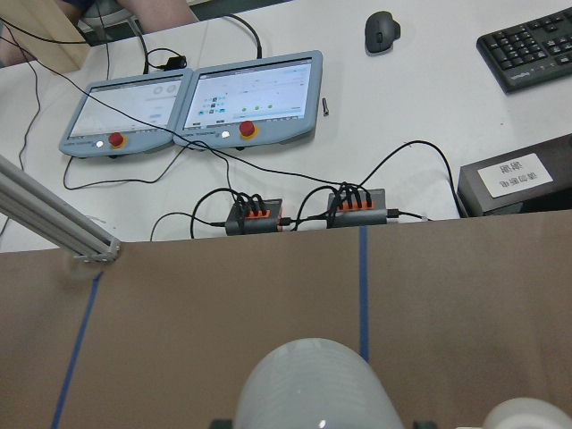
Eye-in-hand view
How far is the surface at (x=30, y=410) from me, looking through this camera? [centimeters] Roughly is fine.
55
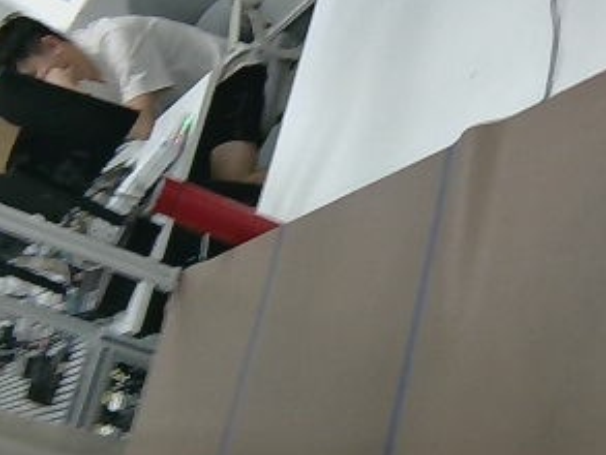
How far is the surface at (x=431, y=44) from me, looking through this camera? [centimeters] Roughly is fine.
139
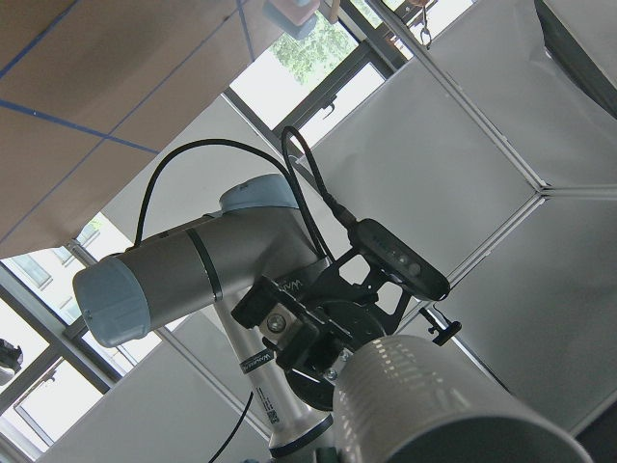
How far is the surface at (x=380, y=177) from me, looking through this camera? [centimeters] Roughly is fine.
269
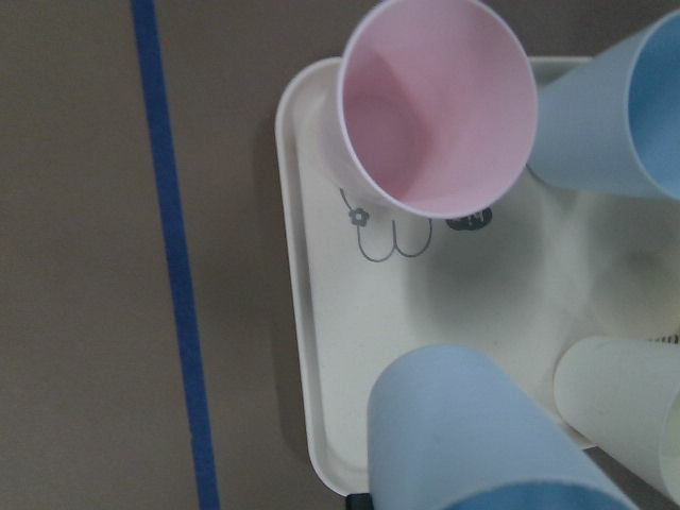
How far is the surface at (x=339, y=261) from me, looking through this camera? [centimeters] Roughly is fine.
25
